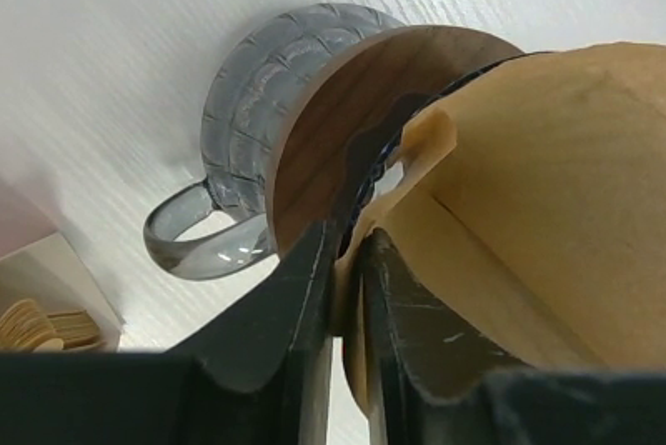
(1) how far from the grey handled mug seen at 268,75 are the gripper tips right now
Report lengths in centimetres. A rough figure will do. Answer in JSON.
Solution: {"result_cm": 11}
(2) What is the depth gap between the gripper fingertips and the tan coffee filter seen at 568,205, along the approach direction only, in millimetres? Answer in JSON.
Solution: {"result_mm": 18}
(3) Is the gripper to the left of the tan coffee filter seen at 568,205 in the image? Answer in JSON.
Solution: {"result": true}
